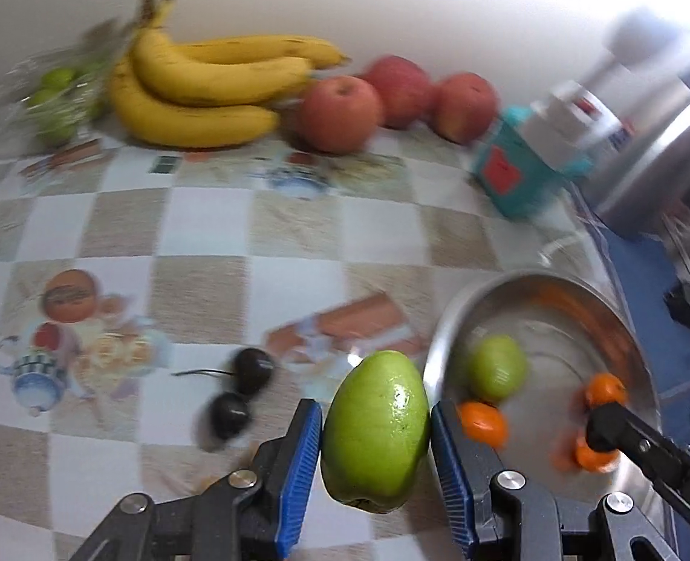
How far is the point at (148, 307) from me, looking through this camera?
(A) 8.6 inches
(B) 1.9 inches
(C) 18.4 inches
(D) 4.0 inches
A
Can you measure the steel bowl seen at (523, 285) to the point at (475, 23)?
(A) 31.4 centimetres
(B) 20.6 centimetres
A
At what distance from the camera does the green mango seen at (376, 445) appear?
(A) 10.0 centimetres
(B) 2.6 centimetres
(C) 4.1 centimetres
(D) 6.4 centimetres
A
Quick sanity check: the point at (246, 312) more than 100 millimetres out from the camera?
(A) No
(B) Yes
B
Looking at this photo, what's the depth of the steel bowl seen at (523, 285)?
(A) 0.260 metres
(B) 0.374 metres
A
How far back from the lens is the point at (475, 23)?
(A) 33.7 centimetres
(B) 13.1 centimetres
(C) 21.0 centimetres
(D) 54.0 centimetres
A
